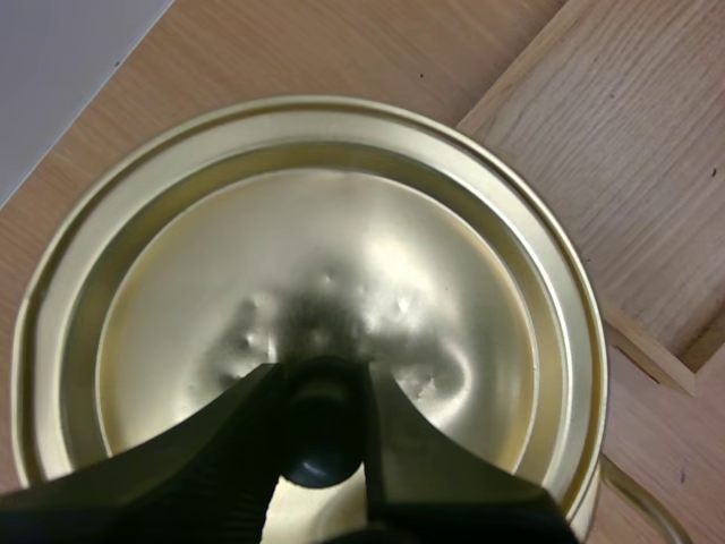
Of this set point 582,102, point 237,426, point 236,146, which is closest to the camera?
point 237,426

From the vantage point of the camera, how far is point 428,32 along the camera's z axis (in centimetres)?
21.6

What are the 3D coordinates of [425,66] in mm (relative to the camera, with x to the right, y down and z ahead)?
(28, -98, 216)

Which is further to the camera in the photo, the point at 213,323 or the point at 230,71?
the point at 230,71

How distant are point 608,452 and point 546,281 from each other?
0.458 ft

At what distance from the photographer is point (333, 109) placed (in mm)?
126

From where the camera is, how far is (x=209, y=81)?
0.219 metres

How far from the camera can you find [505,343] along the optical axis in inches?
5.67

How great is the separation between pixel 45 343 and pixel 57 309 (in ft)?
0.033

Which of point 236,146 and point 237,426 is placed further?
point 236,146

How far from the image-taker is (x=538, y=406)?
5.65 inches

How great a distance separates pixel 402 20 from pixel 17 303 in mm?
240

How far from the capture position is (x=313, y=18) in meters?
0.217

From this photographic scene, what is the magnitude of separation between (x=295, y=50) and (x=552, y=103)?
0.416 feet

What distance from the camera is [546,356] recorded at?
5.56 inches

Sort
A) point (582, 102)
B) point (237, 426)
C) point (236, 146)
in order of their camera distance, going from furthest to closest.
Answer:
point (582, 102) > point (236, 146) > point (237, 426)

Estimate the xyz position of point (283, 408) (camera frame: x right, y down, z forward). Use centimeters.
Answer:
(-2.2, 3.8, 11.7)

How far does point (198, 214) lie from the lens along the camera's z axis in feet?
0.458

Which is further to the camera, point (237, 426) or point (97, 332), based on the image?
point (97, 332)

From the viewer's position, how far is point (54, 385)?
5.03 inches

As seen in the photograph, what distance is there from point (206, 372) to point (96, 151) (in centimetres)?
14.8

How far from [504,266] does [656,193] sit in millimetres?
119

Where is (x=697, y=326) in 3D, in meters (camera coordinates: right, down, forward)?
(0.157, 0.029, 0.208)
